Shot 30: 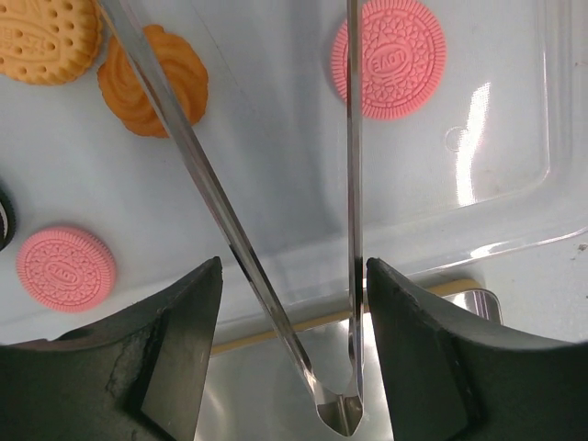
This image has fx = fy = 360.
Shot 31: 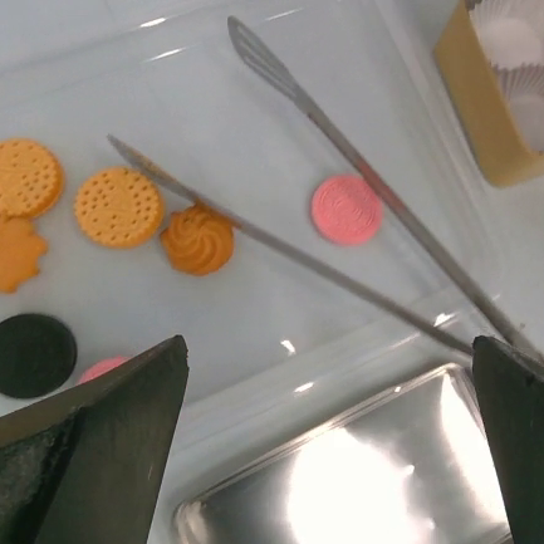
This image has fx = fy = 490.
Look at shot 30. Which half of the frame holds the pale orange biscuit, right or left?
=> left
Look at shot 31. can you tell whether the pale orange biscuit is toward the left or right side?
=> left
